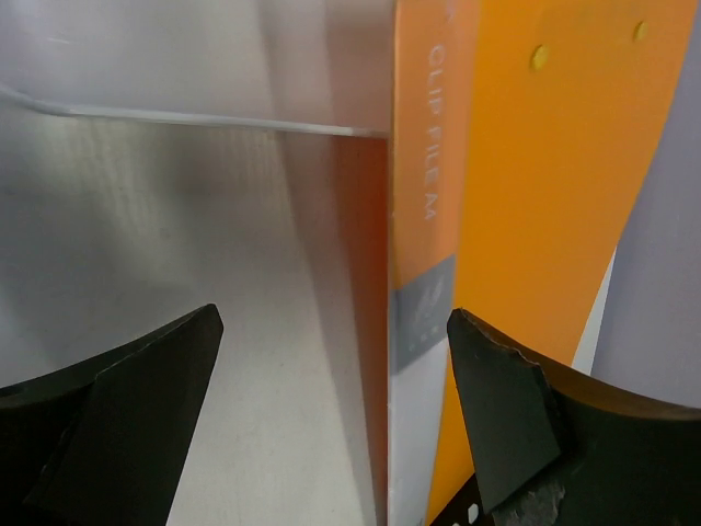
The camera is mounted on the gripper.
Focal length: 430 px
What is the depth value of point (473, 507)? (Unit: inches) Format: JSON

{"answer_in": 12.0}

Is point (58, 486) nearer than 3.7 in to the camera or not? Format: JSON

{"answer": true}

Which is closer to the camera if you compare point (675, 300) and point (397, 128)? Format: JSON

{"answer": "point (397, 128)"}

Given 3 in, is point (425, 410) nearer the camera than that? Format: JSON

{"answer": false}

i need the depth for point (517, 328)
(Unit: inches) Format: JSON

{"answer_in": 10.2}

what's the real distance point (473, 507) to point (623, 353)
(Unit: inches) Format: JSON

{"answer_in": 9.7}

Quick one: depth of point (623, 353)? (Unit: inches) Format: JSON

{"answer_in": 17.1}

